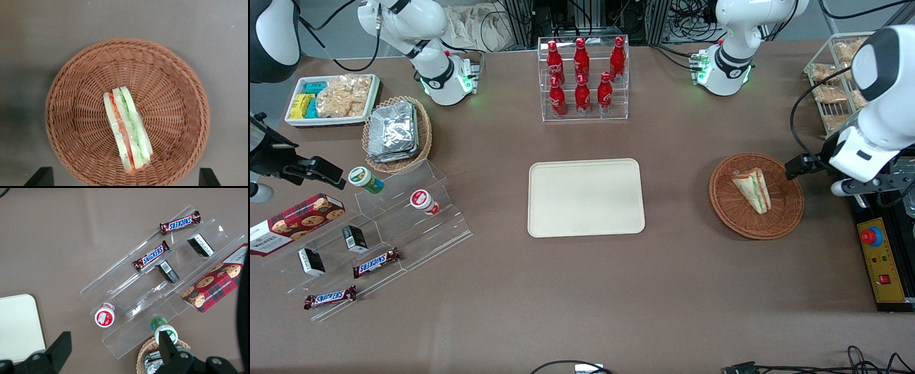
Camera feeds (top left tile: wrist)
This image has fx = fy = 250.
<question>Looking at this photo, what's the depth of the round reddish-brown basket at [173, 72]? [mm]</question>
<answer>440mm</answer>
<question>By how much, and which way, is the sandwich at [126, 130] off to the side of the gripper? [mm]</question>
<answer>19mm to the left</answer>
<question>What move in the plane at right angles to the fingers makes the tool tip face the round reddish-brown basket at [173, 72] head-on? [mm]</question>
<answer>62mm to the right and 39mm up</answer>
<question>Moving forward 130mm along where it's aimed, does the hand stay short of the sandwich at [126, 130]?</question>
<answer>yes</answer>
